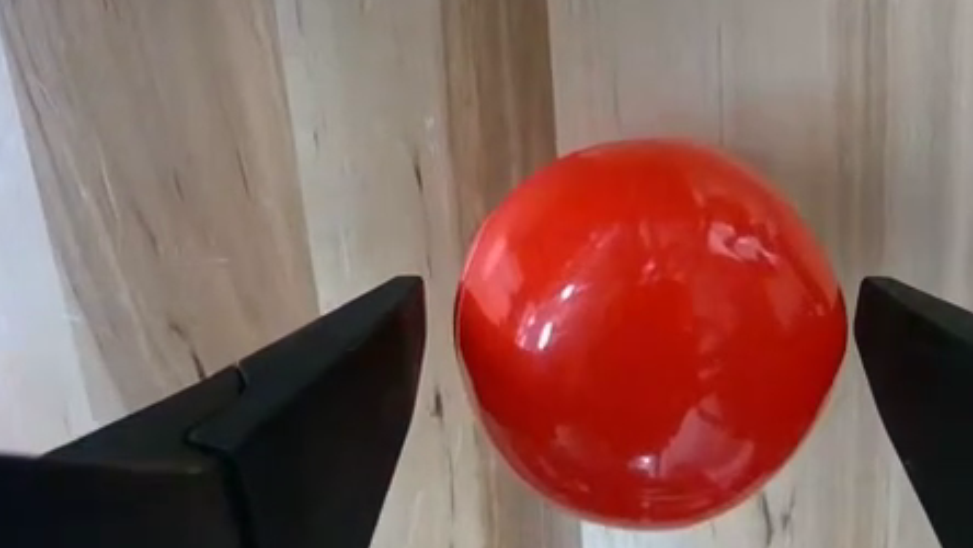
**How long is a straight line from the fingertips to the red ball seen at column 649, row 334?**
Looks like 2.2 centimeters.

